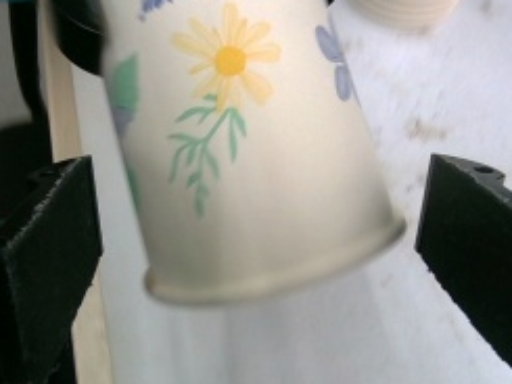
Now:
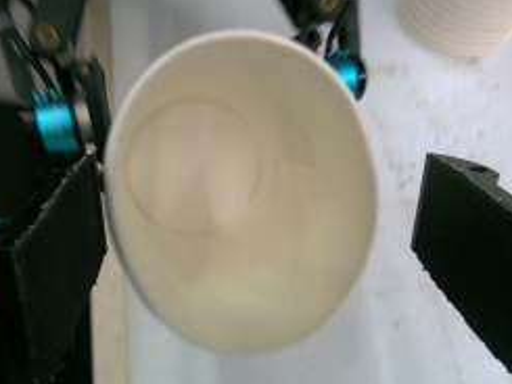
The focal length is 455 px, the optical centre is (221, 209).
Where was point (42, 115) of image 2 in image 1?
moved
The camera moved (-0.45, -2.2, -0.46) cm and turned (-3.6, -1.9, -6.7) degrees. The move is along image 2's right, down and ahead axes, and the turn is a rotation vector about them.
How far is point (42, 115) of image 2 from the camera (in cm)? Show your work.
Same point in image 1: it moved, so can't triangulate
Estimated depth: about 12.9 cm
